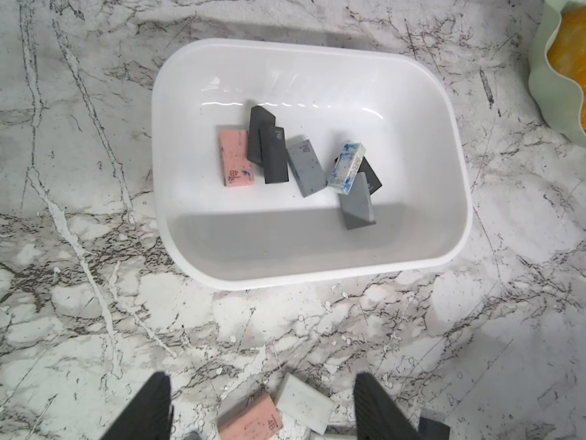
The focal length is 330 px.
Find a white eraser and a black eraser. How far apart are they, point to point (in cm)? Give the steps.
White eraser: pixel (300, 402), depth ~ 25.1 cm
Black eraser: pixel (260, 115), depth ~ 27.6 cm
Offset in the image plane ~ 21.0 cm
Depth offset = 27.6 - 25.1 = 2.5 cm
Distance = sqrt(offset in the image plane**2 + depth offset**2) = sqrt(21.0**2 + 2.5**2) = 21.1 cm
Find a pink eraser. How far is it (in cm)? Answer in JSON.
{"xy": [244, 435], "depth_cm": 23.7}
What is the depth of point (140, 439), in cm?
7.2
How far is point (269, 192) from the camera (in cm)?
28.3
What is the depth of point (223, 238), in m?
0.27
